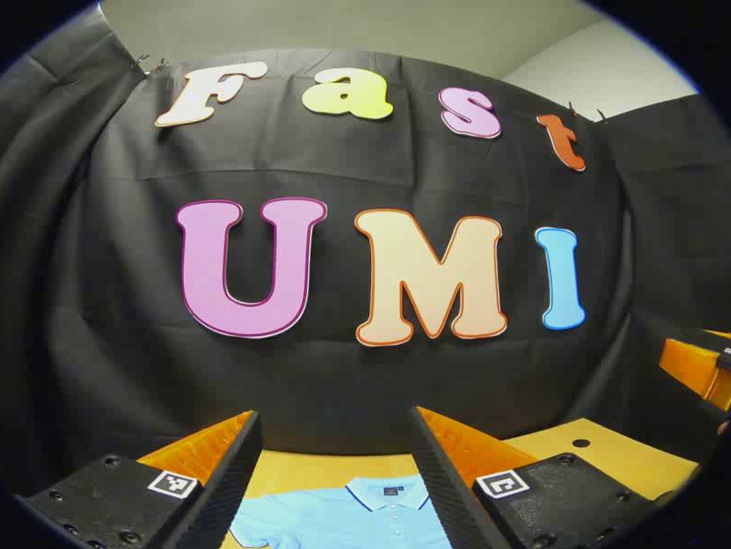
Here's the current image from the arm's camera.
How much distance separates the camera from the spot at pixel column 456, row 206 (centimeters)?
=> roughly 59.3 centimeters
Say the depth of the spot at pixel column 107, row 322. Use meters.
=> roughly 0.457 meters
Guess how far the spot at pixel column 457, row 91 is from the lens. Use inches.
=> roughly 28.3 inches
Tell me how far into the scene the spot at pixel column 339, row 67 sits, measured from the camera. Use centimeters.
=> roughly 71.2 centimeters
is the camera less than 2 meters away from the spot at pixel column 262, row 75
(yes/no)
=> yes
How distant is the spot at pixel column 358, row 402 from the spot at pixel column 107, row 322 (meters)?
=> roughly 0.597 meters
